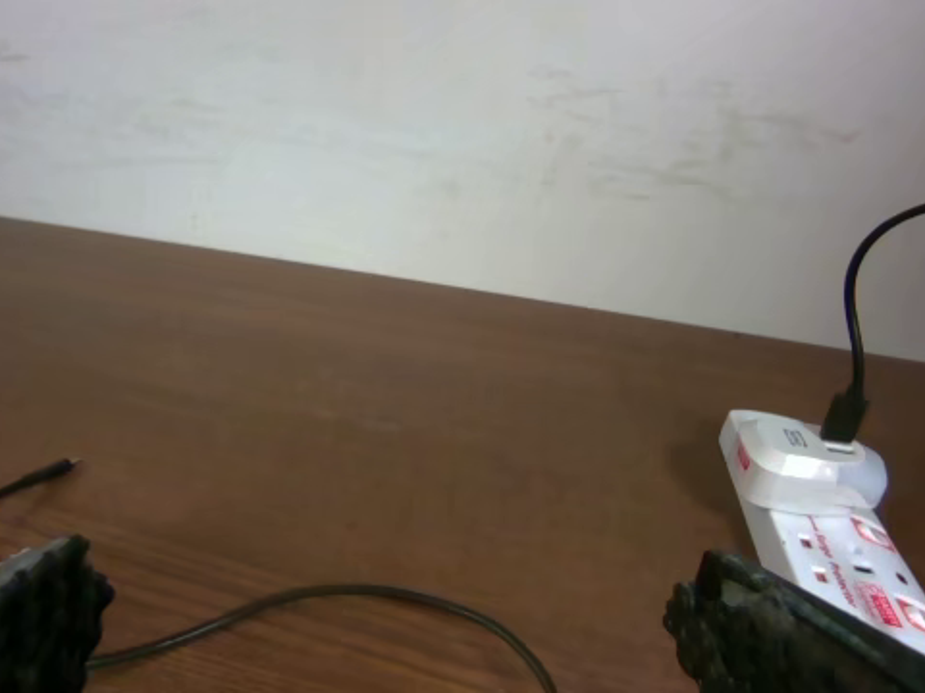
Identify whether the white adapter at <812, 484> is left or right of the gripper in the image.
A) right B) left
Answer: A
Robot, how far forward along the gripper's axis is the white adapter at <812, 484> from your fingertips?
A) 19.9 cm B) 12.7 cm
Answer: A
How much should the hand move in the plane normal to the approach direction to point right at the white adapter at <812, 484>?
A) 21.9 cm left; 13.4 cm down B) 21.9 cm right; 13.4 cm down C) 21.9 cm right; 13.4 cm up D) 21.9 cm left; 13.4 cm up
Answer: B
